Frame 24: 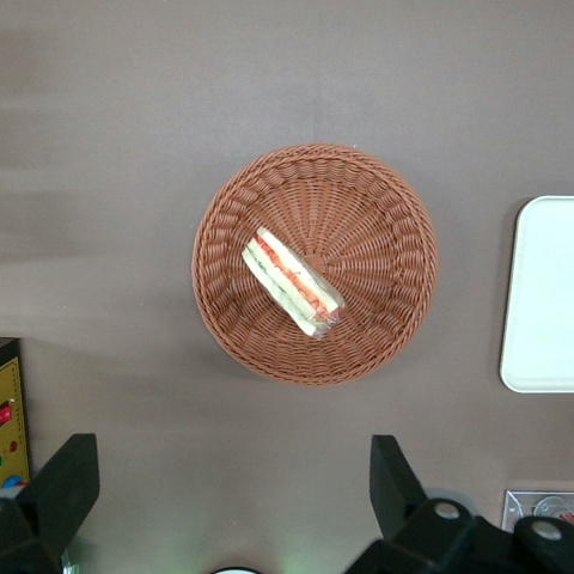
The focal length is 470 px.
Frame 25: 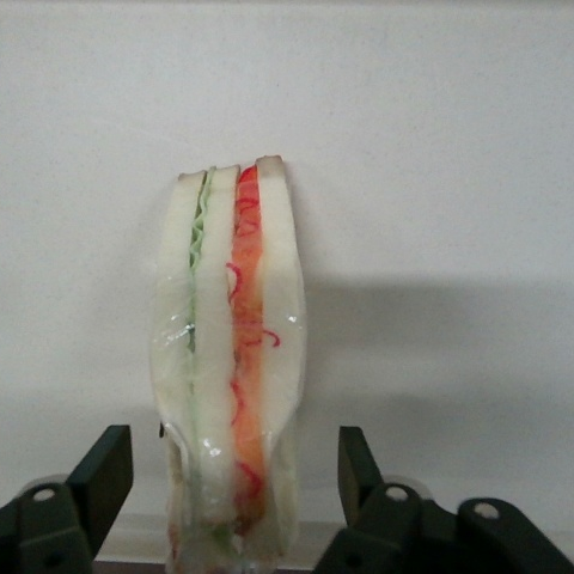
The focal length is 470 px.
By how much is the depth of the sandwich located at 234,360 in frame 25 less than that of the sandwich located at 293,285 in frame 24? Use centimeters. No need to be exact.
37cm
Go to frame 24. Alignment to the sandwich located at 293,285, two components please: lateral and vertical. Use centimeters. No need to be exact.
Right 4cm, then up 0cm
